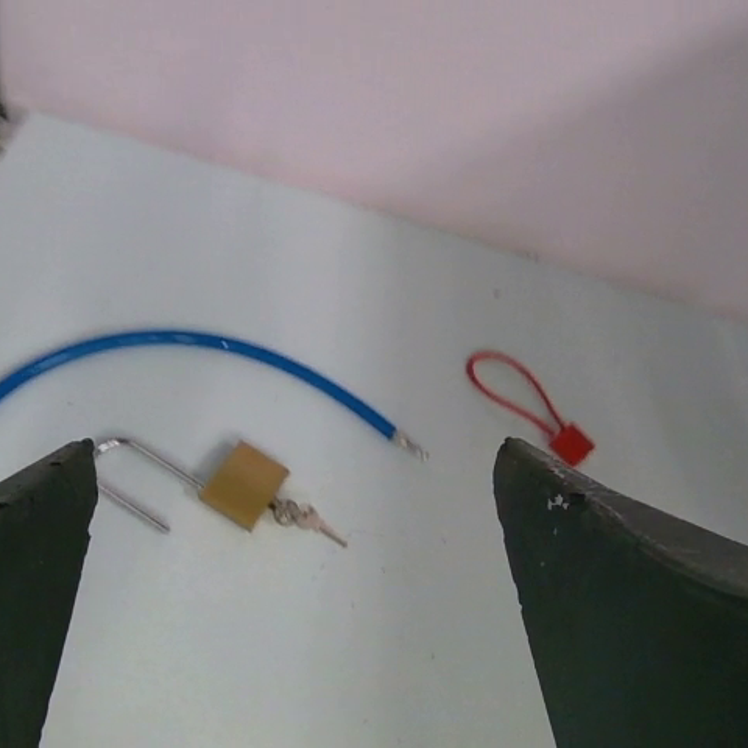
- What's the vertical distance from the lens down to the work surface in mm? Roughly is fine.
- The camera is at 440 millimeters.
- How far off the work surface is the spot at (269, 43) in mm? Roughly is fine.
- Its height is 136 millimeters.
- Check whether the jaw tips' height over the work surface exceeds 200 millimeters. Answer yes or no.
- yes
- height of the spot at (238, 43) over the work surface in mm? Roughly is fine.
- It's 126 millimeters up.
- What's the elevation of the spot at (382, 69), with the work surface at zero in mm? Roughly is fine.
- It's 146 millimeters up.
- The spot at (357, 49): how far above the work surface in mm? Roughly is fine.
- It's 157 millimeters up.
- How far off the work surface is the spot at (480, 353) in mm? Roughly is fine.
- It's 0 millimeters up.
